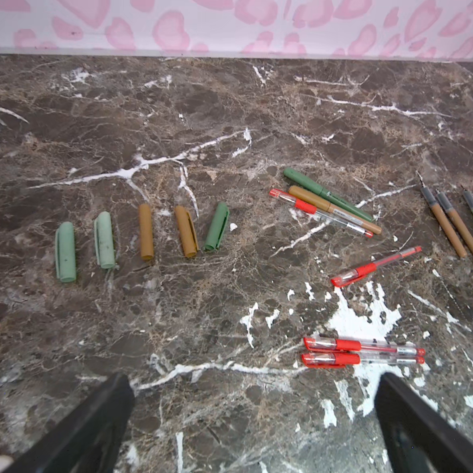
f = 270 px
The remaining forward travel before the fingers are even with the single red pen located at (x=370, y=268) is twenty-two centimetres.
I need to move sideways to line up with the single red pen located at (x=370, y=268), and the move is fifteen centimetres to the right.
